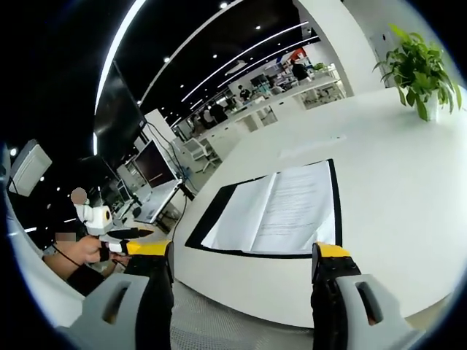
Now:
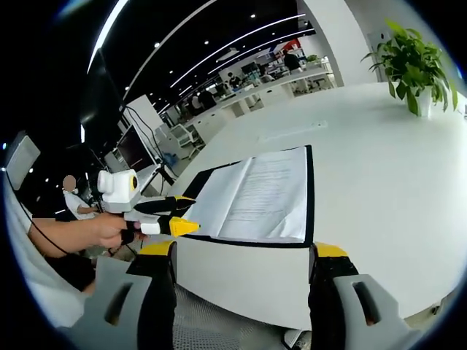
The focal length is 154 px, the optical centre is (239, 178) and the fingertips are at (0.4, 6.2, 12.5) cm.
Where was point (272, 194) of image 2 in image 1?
[301, 208]
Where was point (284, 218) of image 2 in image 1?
[315, 231]
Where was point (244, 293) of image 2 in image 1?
[280, 302]
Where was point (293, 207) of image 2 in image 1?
[323, 220]
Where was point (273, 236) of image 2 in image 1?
[307, 248]
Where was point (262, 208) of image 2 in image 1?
[293, 222]
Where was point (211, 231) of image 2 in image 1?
[242, 246]
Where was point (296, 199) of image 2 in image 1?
[325, 212]
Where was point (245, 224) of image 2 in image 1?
[278, 238]
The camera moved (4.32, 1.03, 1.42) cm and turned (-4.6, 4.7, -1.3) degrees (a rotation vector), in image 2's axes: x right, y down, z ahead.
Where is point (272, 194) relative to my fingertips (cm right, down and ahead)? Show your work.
In image 1: (301, 208)
Lens distortion: too large to triangulate
Depth by eye ≈ 34.6 cm
Right of the camera = (x - centre x) * depth / focal length = (272 - 239) * 34.6 / 154 = 7.4 cm
Down from the camera = (y - centre y) * depth / focal length = (194 - 178) * 34.6 / 154 = 3.6 cm
From the fingertips = (right, down, depth) - fingertips = (7.4, 3.6, 34.6) - (0.4, 6.2, 12.5) = (7.0, -2.6, 22.1) cm
Between the fingers? no
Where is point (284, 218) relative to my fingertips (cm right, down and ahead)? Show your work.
In image 1: (315, 231)
Lens distortion: too large to triangulate
Depth by eye ≈ 27.5 cm
Right of the camera ≈ 8.3 cm
Down from the camera ≈ 7.5 cm
From the fingertips = (right, down, depth) - fingertips = (8.3, 7.5, 27.5) - (0.4, 6.2, 12.5) = (7.9, 1.3, 15.0) cm
Between the fingers? no
